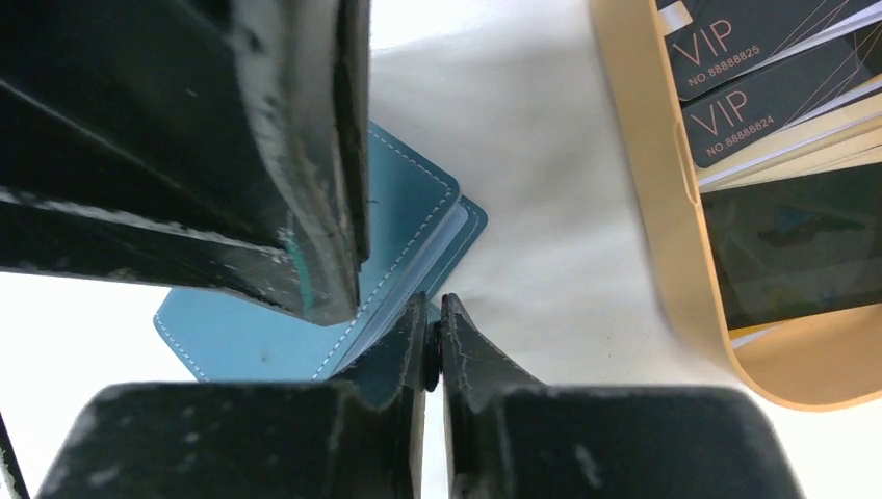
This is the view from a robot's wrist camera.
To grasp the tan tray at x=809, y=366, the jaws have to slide right.
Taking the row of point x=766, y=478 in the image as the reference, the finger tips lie above it.
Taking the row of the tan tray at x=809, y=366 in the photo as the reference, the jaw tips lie above it.
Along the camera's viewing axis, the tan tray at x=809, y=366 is 6.5 inches out.
